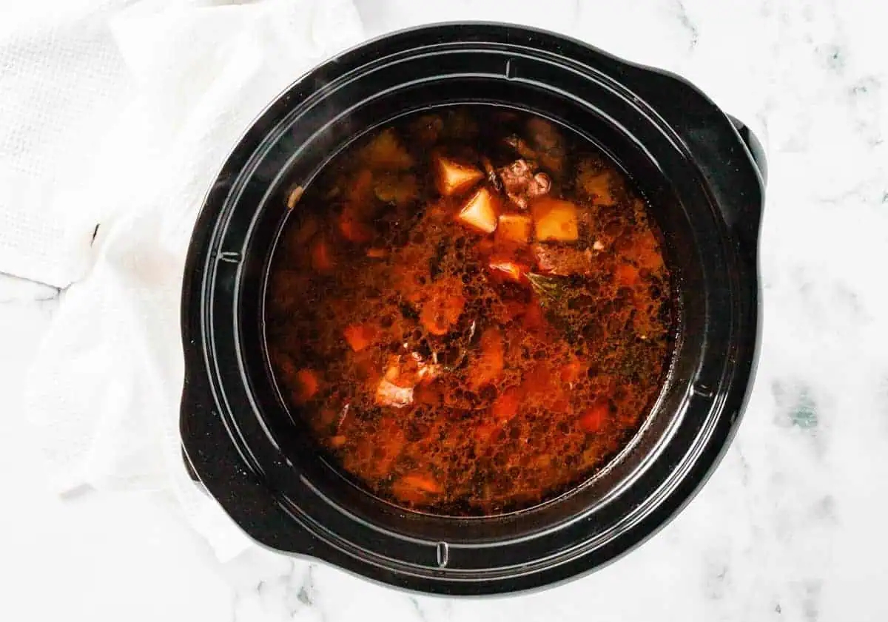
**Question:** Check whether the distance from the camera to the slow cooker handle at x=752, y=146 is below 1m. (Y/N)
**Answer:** Y

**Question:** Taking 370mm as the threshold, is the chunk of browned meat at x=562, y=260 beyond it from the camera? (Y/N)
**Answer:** Y

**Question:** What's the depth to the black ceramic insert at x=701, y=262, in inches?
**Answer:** I'd say 24in.

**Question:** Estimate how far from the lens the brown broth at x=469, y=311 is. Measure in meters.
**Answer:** About 0.65m.

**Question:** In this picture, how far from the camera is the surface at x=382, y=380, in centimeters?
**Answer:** 65cm from the camera.

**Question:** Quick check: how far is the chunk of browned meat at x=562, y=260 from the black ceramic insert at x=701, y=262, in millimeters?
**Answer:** Looks like 73mm.

